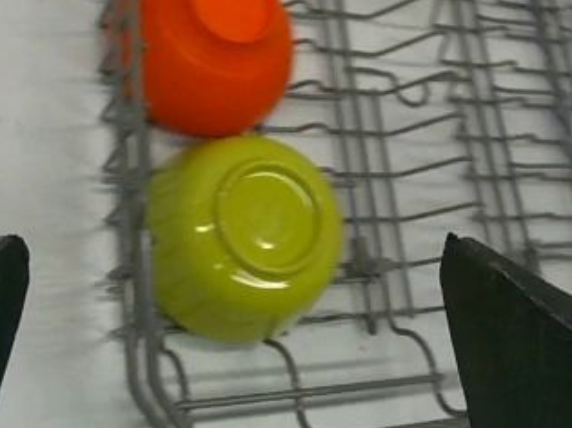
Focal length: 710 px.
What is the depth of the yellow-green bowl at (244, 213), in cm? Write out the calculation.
True size ≈ 10.4 cm
Edge pixels: (246, 136), (246, 341)
Size in the image = 341 - 136 = 205 px
Depth = focal length · true size / size in the image = 710 · 10.4 / 205 = 36.0 cm
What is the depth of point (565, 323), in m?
0.093
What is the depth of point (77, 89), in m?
0.394
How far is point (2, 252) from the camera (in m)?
0.135
